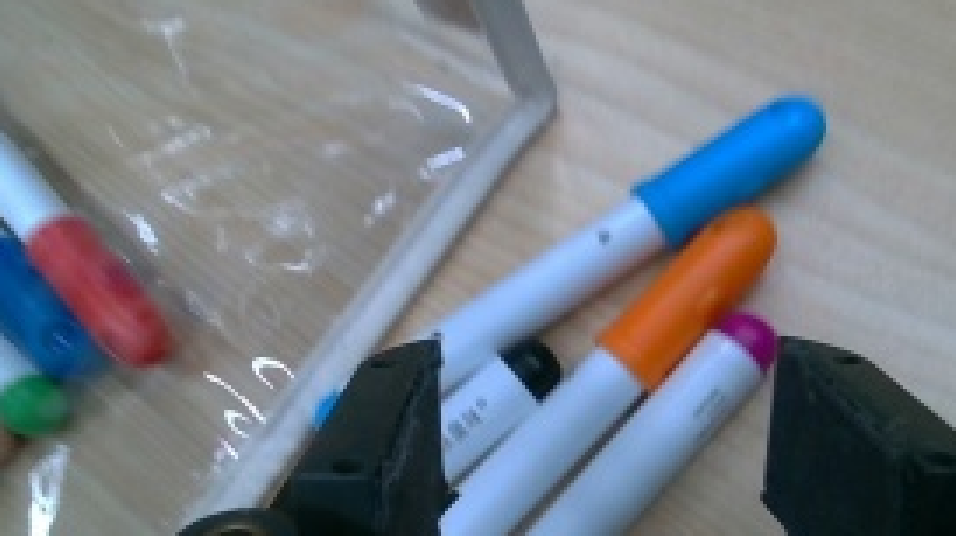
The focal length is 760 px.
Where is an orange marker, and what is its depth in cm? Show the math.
Pixel: (660, 320)
Opposite edges: (564, 387), (607, 428)
Apparent size = sqrt((607 - 564)^2 + (428 - 387)^2) = 59 px
Actual size ≈ 1.3 cm
Depth = focal length * actual size / apparent size = 760 * 1.3 / 59 = 16.7 cm
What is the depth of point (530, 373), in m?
0.167
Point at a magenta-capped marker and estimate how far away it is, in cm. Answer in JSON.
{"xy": [586, 516], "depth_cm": 15.5}
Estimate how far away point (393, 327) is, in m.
0.188
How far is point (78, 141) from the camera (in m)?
0.222
